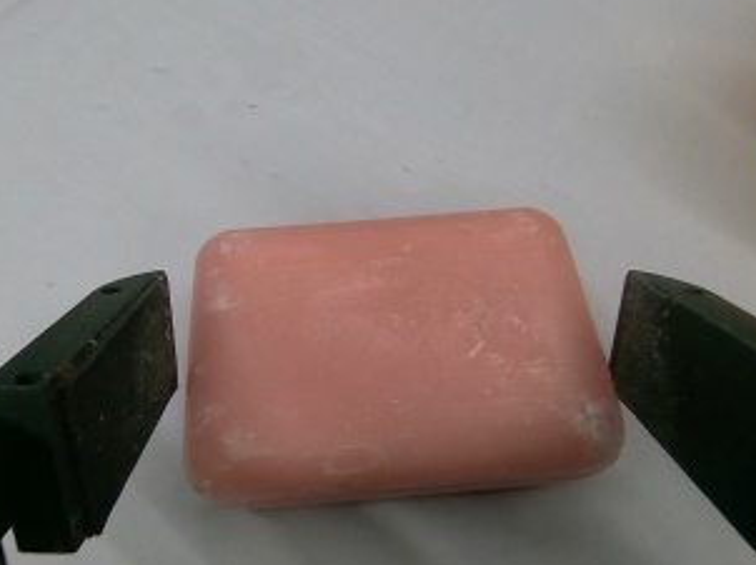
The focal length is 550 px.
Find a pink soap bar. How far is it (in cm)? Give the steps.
Pixel: (401, 373)
Edge pixels: (189, 373), (596, 342)
Size in the image = √((596 − 189)² + (373 − 342)²) = 408 px
Real size ≈ 6.5 cm
Depth = focal length × real size / size in the image = 550 × 6.5 / 408 = 8.8 cm
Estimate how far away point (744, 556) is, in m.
0.107
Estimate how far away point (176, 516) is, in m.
0.114
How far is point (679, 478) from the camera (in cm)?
11.4
